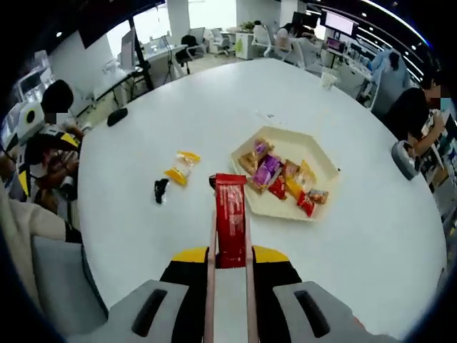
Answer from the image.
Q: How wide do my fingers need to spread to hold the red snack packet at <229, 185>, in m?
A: 0.025
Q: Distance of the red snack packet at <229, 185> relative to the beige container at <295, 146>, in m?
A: 0.241
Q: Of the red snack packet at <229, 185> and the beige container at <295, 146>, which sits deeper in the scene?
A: beige container
